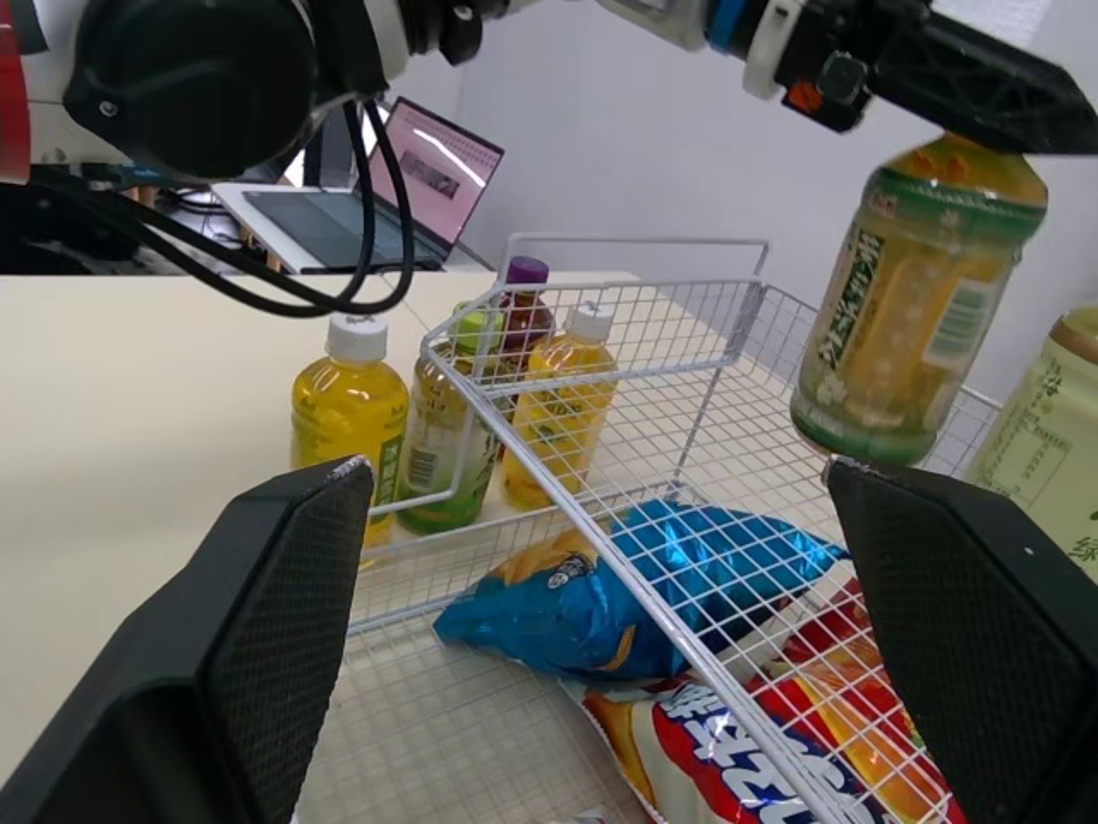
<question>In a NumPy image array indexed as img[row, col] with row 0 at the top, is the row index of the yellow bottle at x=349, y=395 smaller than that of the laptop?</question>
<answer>No.</answer>
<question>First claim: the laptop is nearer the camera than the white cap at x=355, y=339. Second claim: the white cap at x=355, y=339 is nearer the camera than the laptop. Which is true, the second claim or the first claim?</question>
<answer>The second claim.</answer>
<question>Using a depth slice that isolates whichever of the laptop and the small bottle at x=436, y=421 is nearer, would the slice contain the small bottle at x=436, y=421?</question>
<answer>Yes.</answer>
